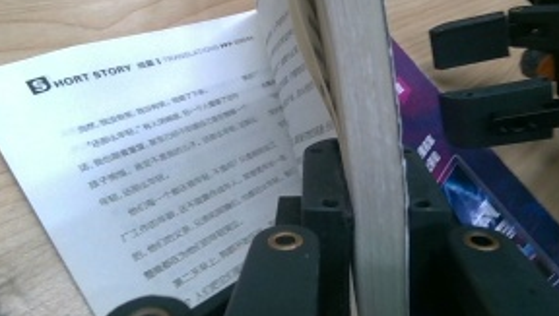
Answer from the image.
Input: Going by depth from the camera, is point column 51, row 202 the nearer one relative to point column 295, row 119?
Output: Yes.
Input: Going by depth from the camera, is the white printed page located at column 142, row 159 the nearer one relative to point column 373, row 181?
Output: No.
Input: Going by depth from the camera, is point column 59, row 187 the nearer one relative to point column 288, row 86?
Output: Yes.
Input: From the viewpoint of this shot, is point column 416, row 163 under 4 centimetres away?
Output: No.
